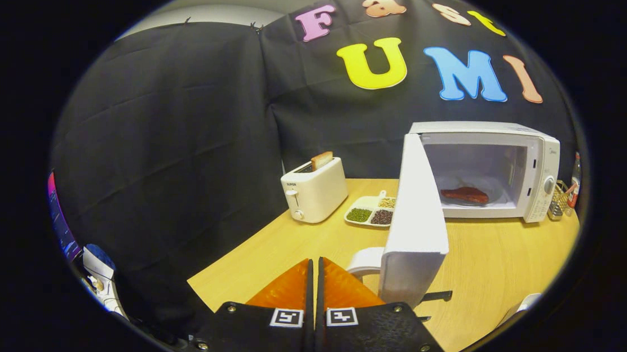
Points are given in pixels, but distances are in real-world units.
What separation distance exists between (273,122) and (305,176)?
0.603 m

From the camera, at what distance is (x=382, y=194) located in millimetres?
584

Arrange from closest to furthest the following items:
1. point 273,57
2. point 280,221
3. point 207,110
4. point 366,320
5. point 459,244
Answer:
point 366,320
point 459,244
point 280,221
point 207,110
point 273,57

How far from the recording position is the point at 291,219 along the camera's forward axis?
0.559m

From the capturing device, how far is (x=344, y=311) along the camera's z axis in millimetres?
62

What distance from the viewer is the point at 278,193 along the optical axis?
0.968m

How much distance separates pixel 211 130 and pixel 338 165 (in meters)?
0.560

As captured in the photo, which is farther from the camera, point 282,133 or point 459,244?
point 282,133

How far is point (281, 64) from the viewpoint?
81.6cm

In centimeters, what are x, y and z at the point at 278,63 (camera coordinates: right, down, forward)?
(-19.5, -70.8, 81.6)

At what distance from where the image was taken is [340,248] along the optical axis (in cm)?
38.0

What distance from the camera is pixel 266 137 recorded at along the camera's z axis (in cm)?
90.4

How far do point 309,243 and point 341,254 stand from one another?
9.6 cm

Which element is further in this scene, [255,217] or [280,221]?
[255,217]

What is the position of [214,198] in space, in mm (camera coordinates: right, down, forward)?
(-426, 104, 709)

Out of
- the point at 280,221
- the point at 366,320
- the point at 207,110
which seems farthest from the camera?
the point at 207,110

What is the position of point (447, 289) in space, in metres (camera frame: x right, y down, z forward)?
(0.222, 0.209, 0.183)

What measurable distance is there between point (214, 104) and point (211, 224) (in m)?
0.605

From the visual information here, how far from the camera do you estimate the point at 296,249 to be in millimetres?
409

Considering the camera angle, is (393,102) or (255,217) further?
(255,217)

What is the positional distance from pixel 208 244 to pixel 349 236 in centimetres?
62.9

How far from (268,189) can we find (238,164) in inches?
8.65

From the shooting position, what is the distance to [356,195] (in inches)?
25.18
